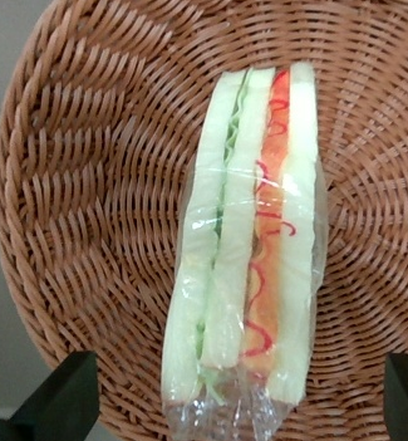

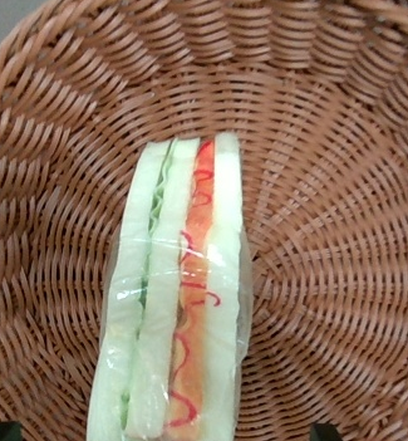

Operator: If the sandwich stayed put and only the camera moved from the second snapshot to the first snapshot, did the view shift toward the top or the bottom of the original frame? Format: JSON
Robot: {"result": "the bottom"}
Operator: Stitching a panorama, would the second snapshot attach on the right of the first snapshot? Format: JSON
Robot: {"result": "yes"}
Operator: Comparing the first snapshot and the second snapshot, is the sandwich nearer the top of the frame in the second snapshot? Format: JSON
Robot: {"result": "no"}
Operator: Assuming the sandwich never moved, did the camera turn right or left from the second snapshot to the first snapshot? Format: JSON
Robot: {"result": "left"}
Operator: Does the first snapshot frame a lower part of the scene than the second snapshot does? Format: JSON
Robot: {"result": "yes"}
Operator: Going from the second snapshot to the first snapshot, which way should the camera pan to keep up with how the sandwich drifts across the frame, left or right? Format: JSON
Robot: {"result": "right"}
